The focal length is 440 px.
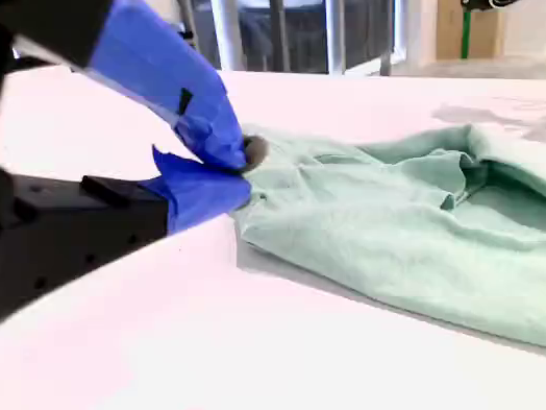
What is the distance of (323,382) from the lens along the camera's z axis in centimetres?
14.3

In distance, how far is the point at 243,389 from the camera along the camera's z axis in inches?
5.68

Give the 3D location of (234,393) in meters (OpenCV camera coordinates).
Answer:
(-0.011, 0.063, 0.143)

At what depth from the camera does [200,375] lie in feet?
0.496

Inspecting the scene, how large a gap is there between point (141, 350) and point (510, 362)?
0.122 meters

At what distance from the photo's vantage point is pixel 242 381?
14.7cm

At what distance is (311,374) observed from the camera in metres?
0.146

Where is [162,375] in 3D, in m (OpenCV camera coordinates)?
(-0.036, 0.061, 0.154)

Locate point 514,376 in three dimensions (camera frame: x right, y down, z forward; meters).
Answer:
(0.073, 0.056, 0.137)

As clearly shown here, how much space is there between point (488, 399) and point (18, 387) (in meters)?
0.146

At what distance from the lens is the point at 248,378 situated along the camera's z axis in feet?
0.485

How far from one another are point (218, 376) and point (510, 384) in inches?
3.49

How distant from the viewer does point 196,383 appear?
148 millimetres

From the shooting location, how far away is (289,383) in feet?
0.473

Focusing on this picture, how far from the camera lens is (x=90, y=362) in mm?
163
